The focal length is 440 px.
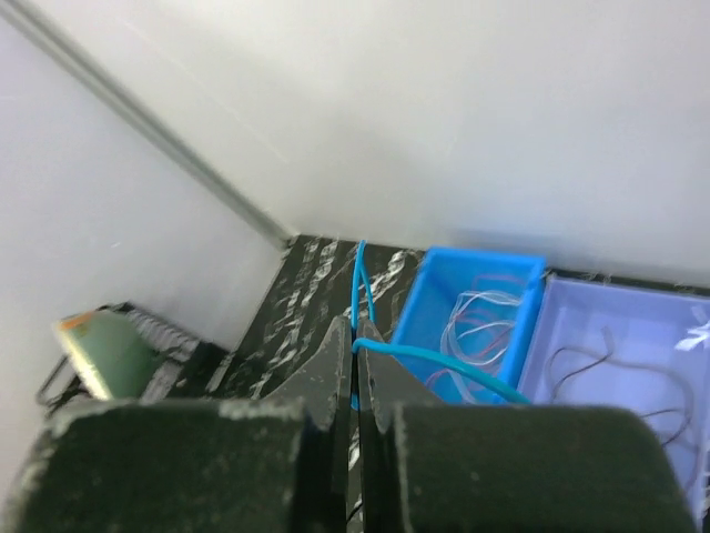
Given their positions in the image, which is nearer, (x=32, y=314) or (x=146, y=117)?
(x=32, y=314)

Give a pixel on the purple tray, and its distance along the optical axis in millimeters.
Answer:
[655,317], 487 millimeters

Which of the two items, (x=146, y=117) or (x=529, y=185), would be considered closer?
(x=529, y=185)

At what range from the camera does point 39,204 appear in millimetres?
626

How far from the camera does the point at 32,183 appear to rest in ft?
2.023

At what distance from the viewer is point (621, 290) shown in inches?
18.63

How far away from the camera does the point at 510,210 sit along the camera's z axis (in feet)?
1.712

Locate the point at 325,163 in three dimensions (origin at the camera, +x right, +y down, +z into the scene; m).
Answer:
(-0.047, -0.150, 0.607)

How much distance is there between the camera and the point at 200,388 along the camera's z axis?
2.677ft

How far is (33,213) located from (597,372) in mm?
785

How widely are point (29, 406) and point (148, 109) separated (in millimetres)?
494

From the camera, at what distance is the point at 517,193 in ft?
1.596

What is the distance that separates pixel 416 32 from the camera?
0.353m

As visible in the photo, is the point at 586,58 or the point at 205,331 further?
the point at 205,331

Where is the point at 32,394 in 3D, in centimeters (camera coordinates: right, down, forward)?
(-49.7, 18.8, 65.4)

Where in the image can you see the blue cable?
(444, 359)

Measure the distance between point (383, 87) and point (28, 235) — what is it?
0.555 meters

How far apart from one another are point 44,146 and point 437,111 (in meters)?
0.566

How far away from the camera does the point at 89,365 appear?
0.515 meters
